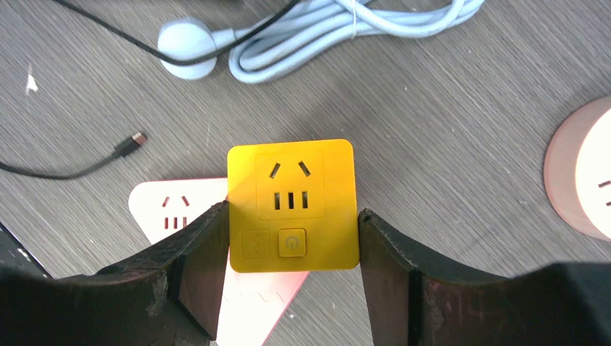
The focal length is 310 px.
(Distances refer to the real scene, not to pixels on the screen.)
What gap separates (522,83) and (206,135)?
0.227 meters

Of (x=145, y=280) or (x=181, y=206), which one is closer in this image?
(x=145, y=280)

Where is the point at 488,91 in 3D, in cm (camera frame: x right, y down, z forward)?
(13.1, -6.0, 21.6)

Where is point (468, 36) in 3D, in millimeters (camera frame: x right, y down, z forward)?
(116, -97, 214)

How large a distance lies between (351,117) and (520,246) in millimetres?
154

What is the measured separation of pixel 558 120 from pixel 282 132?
193 millimetres

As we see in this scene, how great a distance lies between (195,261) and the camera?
0.307 feet

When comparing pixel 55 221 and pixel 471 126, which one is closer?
pixel 471 126

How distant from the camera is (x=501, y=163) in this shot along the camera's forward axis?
0.220 metres

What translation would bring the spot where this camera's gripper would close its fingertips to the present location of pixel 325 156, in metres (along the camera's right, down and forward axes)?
(0.014, -0.027, -0.008)

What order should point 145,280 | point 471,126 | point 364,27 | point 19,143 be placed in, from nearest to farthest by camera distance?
point 145,280 → point 364,27 → point 471,126 → point 19,143

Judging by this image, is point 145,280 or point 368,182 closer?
point 145,280

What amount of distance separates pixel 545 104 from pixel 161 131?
276 millimetres

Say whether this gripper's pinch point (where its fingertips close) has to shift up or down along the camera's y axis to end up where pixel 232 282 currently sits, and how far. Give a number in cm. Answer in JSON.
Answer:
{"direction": "down", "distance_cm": 4.8}

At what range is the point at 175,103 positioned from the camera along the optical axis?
0.231 metres

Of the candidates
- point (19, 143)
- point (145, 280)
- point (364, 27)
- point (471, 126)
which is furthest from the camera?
point (19, 143)

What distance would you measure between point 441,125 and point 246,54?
0.144 m

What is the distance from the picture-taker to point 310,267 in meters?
0.136

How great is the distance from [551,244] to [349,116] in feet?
0.565

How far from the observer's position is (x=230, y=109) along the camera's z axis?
22.9 centimetres

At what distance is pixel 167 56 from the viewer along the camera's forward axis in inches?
7.45

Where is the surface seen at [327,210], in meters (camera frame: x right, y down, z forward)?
(0.011, 0.015, 0.138)

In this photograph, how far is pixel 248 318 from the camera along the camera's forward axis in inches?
7.54

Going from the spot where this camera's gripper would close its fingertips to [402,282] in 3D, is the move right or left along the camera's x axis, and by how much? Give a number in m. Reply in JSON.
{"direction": "right", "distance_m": 0.030}

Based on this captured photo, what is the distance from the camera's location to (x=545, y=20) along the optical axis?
0.687 feet

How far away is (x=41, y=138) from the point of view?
0.791 ft

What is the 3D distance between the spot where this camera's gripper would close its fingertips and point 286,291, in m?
0.068
